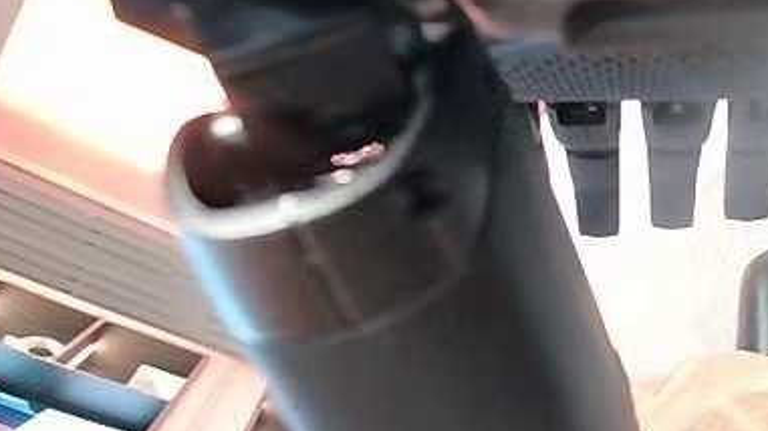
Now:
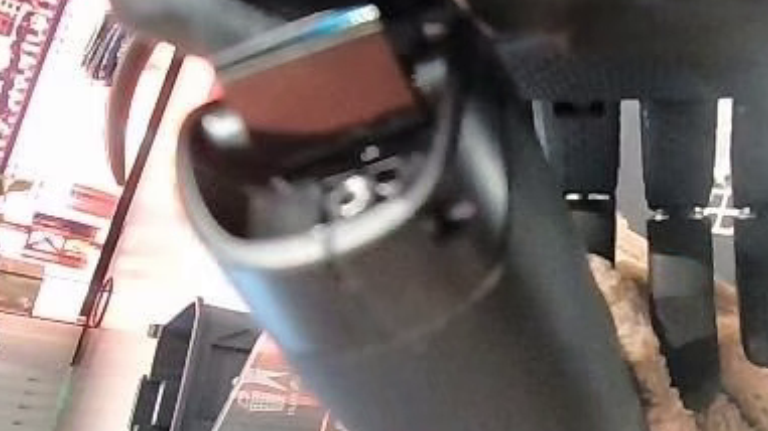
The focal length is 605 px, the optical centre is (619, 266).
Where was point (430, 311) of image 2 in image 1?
on the gripper
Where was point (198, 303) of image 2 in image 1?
hidden
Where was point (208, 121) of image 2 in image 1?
on the gripper
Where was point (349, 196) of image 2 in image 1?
moved
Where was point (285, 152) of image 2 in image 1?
on the gripper
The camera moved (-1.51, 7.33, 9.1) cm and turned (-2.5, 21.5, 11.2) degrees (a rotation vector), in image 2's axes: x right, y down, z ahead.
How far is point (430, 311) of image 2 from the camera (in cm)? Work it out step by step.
Match in image 1: it moves with the camera, so can't triangulate
Depth: about 6.0 cm
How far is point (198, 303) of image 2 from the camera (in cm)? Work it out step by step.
Match in image 1: hidden, so can't triangulate
Depth: about 82.0 cm
